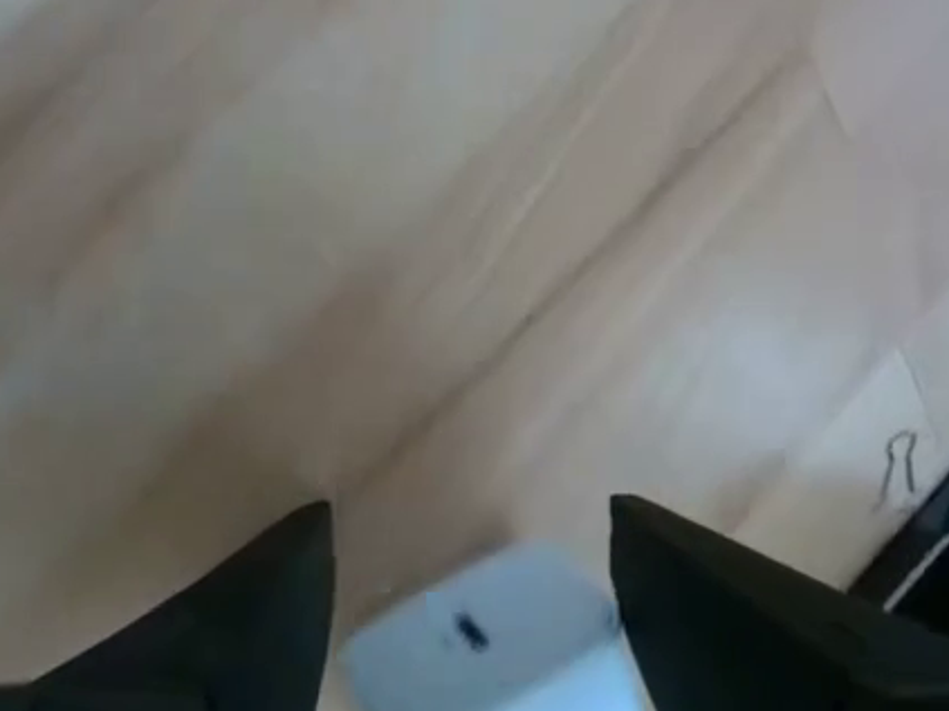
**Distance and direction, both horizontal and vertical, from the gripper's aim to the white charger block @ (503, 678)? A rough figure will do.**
0.00 metres to the right, then 0.01 metres down

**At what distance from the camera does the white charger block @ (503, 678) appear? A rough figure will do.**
0.09 metres

